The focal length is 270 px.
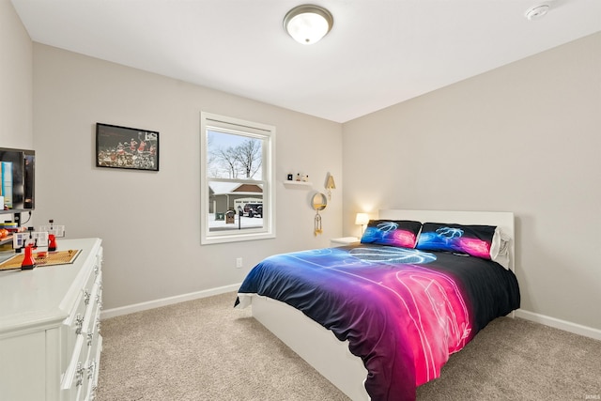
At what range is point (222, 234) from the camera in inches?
134

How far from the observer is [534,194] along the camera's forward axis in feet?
8.34

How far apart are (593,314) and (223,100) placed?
4216mm

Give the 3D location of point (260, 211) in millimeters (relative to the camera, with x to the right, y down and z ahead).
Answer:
(-567, 160, 3793)

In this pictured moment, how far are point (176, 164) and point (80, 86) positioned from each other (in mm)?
1056

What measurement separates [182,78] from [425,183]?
10.4ft

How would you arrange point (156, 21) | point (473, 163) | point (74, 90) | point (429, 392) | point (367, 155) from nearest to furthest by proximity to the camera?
1. point (429, 392)
2. point (156, 21)
3. point (74, 90)
4. point (473, 163)
5. point (367, 155)

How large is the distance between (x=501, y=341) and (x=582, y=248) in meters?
1.08

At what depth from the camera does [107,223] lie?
102 inches

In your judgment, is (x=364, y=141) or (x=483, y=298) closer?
(x=483, y=298)

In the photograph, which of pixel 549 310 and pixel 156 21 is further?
pixel 549 310

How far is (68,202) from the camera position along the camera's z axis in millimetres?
2426

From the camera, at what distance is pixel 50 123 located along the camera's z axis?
2.36 m

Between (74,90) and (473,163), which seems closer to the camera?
(74,90)

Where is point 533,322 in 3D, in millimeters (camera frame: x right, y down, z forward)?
(2203, 1152, 2520)

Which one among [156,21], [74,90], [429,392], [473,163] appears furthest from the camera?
[473,163]

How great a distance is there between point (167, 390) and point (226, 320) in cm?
93

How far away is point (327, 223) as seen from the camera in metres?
4.42

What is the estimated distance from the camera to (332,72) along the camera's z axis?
285 centimetres

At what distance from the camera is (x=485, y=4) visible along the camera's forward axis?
1884 millimetres

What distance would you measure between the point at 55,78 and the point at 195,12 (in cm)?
150

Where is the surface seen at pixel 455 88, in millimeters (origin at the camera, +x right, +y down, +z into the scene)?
(1805, -1298, 3100)

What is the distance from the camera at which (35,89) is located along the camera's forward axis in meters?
2.29
